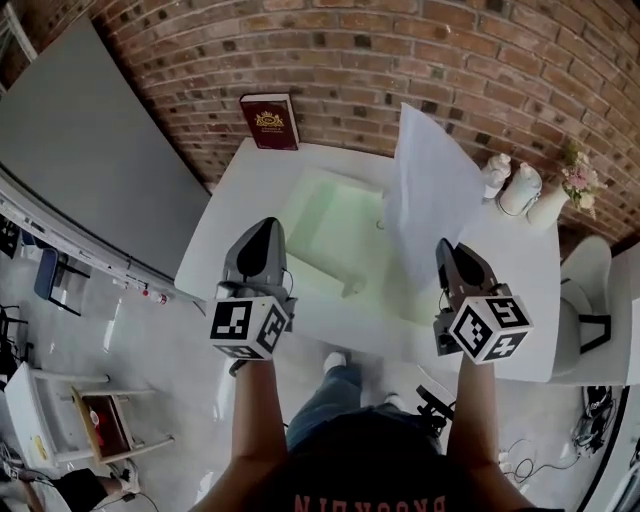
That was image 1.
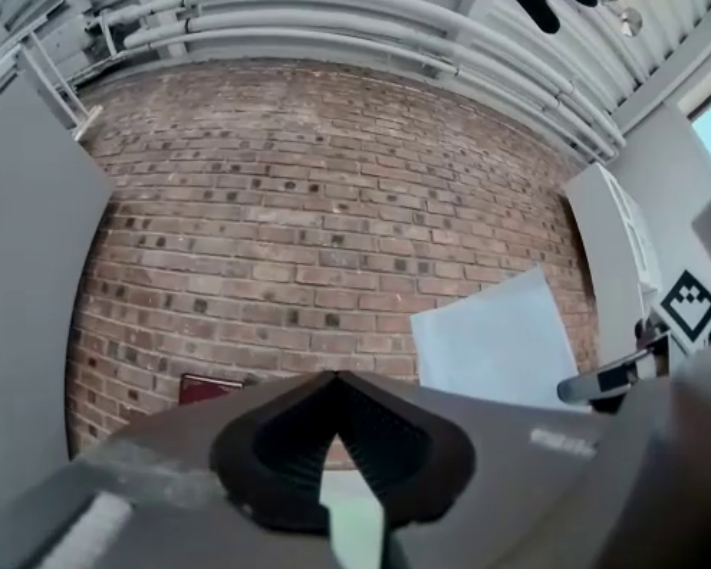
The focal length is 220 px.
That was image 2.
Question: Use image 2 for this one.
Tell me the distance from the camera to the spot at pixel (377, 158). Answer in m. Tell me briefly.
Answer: The depth is 0.722 meters.

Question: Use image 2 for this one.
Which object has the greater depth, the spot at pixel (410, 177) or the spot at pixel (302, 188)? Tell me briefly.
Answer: It's the spot at pixel (410, 177).

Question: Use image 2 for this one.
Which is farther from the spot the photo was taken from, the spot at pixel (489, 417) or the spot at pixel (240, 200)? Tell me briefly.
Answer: The spot at pixel (240, 200) lies farther out.

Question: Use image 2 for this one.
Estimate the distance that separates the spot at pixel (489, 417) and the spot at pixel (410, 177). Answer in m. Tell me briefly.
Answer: Best guess: 0.815 meters.

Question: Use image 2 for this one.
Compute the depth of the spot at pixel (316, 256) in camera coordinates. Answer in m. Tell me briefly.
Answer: 0.596 meters from the camera.

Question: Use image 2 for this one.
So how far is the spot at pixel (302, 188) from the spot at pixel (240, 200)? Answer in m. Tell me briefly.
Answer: 0.199 meters

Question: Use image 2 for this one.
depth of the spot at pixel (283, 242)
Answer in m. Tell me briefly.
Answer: Looks like 0.582 meters.

